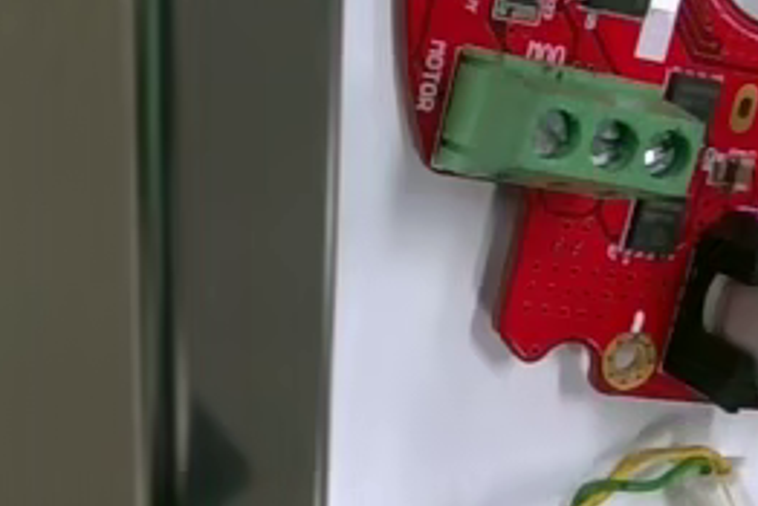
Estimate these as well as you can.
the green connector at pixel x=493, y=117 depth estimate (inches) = 5
